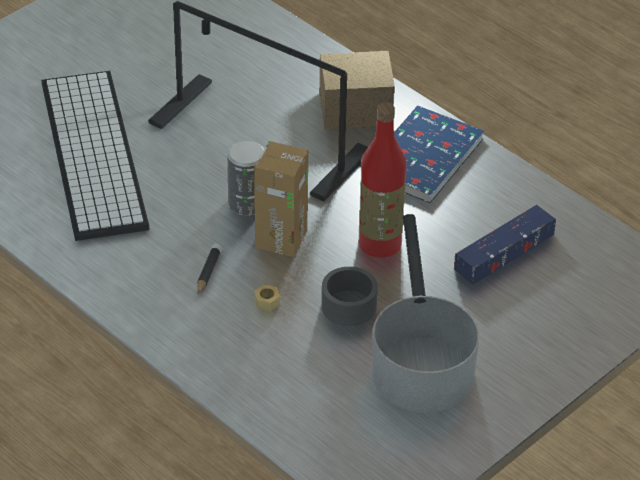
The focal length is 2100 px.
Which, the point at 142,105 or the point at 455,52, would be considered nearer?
the point at 142,105

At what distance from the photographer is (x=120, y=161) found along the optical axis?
373.5 centimetres

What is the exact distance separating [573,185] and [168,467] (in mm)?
1307

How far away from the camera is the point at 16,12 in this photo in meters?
4.071

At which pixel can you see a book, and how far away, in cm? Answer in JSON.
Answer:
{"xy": [433, 150], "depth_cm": 376.3}

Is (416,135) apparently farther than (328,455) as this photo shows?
Yes

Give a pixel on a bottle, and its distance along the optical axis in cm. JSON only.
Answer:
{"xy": [382, 189], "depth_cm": 348.2}

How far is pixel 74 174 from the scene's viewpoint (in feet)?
12.166

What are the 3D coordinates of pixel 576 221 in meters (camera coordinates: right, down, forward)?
(0.448, -0.032, 3.663)

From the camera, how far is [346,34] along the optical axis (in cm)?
554.0

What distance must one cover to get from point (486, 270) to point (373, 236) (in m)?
0.200

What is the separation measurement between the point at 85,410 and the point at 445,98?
53.46 inches

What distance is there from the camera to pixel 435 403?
3.323m

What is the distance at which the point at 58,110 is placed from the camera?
383.4cm

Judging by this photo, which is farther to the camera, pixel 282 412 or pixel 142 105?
pixel 142 105

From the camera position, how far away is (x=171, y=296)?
11.534 feet

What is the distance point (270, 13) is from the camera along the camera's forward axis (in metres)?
4.080

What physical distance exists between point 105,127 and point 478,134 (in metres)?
0.676

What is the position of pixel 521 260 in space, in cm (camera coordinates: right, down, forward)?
(34.5, 3.5, 359.0)
